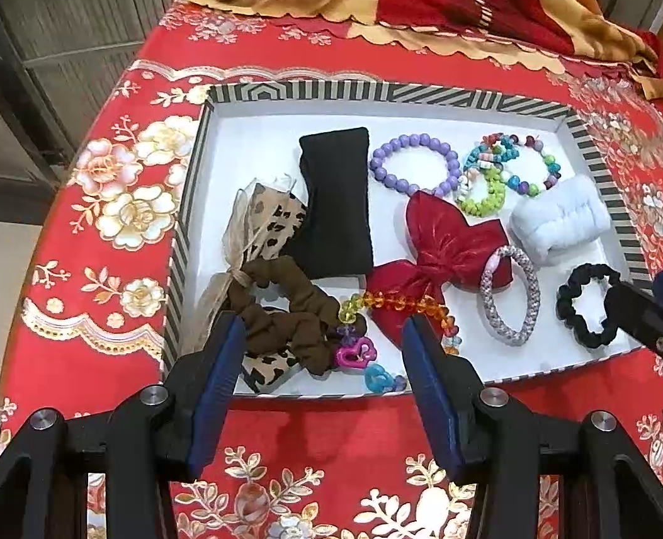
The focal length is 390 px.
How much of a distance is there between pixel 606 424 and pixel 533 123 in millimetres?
326

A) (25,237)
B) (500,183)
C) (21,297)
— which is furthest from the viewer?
(25,237)

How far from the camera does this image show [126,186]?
0.27 meters

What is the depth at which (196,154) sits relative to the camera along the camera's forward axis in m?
0.25

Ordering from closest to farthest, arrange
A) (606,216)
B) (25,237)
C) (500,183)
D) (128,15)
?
(606,216) < (500,183) < (128,15) < (25,237)

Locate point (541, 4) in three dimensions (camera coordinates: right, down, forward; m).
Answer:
(0.287, -0.345, 0.373)

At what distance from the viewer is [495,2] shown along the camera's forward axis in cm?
39.1

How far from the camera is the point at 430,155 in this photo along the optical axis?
296 mm

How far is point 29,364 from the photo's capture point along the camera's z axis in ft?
0.66

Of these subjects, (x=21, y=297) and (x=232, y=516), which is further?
(x=21, y=297)

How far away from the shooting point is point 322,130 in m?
0.30

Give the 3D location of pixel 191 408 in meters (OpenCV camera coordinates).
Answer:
(-0.031, 0.032, 0.080)

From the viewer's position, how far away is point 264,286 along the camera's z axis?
8.82 inches

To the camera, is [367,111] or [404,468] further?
[367,111]

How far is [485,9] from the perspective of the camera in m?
0.37

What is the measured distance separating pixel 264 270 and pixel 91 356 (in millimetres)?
132

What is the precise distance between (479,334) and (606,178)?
18.2 cm

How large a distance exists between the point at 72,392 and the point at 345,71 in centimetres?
35.7

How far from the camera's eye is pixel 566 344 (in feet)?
0.77

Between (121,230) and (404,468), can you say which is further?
(121,230)

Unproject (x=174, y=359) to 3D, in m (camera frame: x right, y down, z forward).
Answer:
(-0.085, 0.051, 0.198)

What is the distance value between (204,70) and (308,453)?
0.35m

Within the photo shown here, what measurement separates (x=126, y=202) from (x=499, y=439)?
0.938ft
